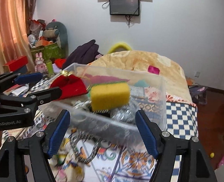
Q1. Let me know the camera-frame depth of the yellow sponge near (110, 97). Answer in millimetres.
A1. 171

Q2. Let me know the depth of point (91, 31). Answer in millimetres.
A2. 1481

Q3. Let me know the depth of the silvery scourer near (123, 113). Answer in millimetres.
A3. 174

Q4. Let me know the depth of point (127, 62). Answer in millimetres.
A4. 771

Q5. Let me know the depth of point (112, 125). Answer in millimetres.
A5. 150

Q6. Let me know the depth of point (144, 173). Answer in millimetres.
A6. 142

